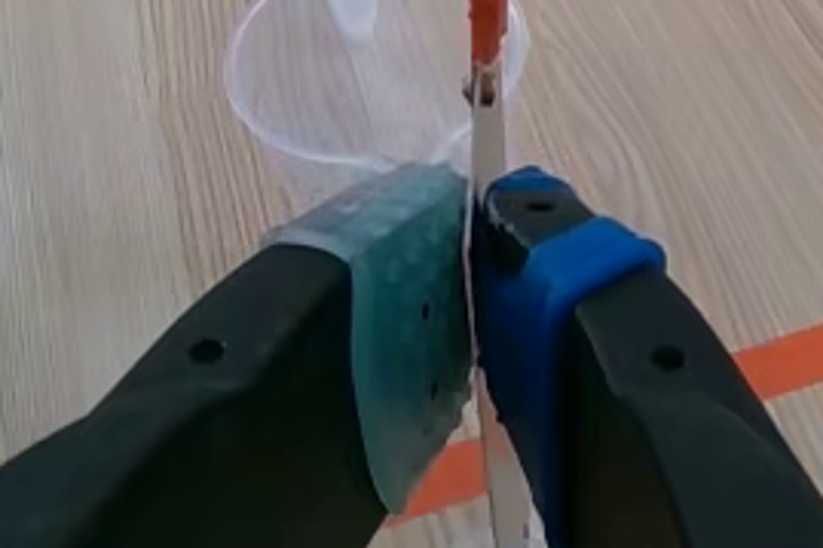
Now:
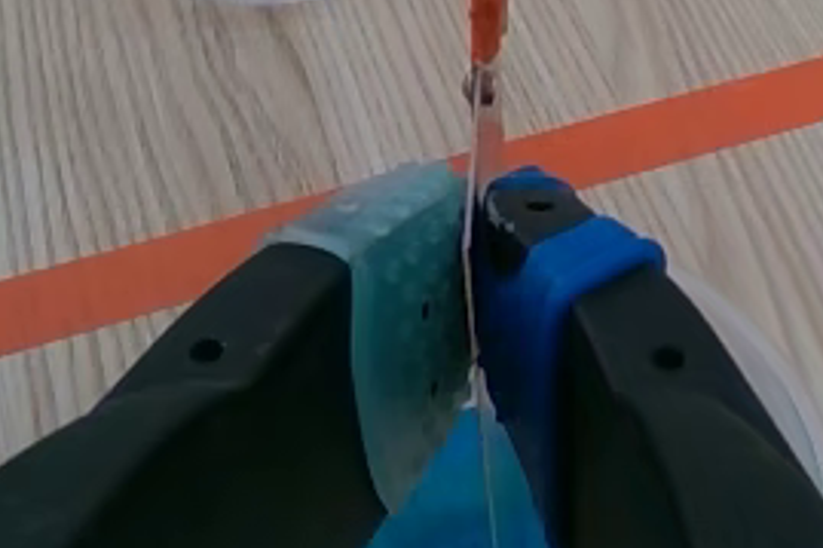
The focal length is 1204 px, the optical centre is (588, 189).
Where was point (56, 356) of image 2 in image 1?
out of view
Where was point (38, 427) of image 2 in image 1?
out of view
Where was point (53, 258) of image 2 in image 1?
hidden
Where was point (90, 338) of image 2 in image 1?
out of view
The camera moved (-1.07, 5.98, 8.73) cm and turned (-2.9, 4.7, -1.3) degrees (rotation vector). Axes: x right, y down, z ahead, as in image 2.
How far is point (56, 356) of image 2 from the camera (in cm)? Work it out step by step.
Match in image 1: out of view, so can't triangulate
Depth ≈ 26.9 cm
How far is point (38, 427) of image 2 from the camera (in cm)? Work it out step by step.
Match in image 1: out of view, so can't triangulate
Depth ≈ 25.9 cm
